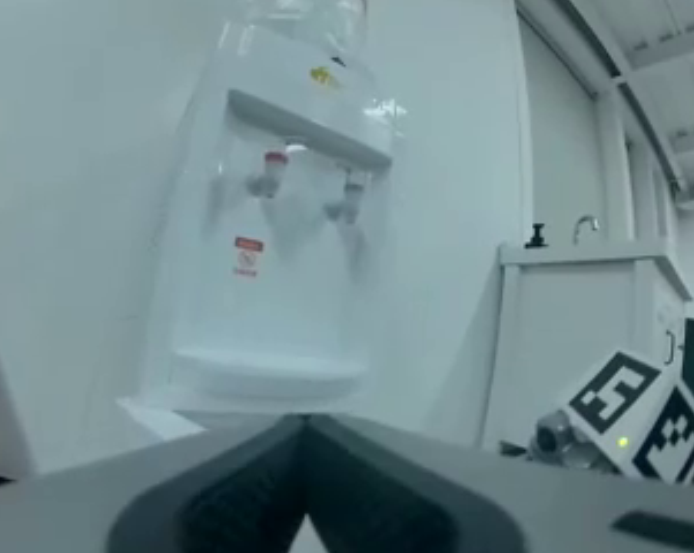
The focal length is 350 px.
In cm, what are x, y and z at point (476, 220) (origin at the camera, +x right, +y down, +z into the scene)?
(41.7, -17.7, 108.5)

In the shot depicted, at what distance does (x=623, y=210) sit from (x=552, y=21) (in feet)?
4.760

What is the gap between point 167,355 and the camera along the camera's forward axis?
306mm

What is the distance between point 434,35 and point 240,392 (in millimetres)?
1244

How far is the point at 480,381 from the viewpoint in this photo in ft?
3.572

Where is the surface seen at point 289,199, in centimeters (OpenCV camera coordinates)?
(-7.1, -9.6, 41.9)

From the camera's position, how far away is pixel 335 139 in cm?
42.7

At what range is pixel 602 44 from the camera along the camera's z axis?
2.038 meters

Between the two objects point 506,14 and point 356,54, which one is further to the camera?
point 506,14

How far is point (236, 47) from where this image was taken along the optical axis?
341mm

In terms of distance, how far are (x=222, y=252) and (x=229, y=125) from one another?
0.149 metres

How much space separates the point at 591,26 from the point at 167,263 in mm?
3099

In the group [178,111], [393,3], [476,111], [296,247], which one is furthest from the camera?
[476,111]

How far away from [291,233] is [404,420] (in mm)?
690

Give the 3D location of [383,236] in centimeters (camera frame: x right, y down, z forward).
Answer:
(5.1, -5.5, 47.3)

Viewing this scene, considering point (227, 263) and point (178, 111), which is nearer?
point (227, 263)

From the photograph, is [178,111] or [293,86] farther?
[178,111]

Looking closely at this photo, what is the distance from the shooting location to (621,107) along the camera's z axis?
244.5 centimetres

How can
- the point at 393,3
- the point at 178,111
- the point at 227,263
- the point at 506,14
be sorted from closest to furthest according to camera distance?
1. the point at 227,263
2. the point at 178,111
3. the point at 393,3
4. the point at 506,14

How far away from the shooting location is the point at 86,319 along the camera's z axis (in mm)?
510

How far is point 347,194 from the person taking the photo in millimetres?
419

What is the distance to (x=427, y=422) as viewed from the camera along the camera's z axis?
0.954 m

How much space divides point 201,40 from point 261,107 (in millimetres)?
452
